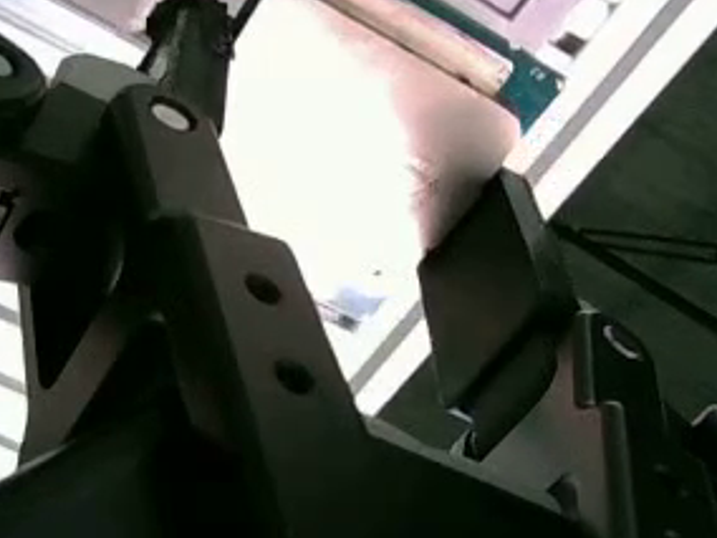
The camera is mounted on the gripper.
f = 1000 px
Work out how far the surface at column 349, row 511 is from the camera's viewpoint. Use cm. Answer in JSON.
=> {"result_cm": 7.3}
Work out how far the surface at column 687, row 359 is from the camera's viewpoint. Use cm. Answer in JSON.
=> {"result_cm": 158.4}
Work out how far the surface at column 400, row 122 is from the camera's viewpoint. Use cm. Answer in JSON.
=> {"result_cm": 14.4}
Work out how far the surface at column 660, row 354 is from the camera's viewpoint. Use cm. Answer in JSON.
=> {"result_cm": 157.6}
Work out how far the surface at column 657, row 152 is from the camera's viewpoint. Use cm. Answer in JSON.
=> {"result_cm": 137.6}
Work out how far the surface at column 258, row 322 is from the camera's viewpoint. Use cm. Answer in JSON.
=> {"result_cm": 8.5}
